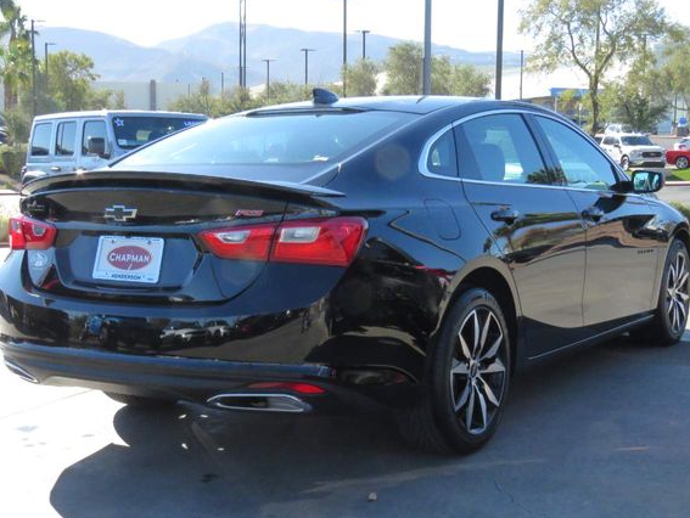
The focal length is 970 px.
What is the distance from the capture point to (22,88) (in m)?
63.8

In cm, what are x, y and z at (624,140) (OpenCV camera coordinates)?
(1294, -549, 4487)

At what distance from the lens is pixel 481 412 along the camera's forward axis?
4.46 m

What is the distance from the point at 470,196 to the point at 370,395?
3.81 ft

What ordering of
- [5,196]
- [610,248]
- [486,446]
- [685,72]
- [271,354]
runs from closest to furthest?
[271,354]
[486,446]
[610,248]
[5,196]
[685,72]

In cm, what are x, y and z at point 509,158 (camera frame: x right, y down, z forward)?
(85, -52, 503)

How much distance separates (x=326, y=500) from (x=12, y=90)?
2419 inches

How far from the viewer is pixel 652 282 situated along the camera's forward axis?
248 inches

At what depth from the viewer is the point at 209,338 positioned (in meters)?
3.67

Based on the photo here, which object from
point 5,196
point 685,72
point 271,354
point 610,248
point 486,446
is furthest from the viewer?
point 685,72

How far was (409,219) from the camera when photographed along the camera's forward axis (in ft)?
13.3

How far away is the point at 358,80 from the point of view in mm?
72772

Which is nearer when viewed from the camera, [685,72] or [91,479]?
[91,479]

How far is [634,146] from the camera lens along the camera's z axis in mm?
44240

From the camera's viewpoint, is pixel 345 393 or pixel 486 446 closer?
pixel 345 393

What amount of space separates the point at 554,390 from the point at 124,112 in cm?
1097

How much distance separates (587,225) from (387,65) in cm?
6618

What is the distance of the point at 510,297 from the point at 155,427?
1912 mm

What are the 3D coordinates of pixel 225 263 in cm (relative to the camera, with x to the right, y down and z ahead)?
(-46, 2, 369)

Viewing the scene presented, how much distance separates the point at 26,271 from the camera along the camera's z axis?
4.18m

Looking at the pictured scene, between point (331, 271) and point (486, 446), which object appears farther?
point (486, 446)

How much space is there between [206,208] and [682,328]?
4.25 metres

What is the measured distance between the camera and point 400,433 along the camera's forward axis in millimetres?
4287
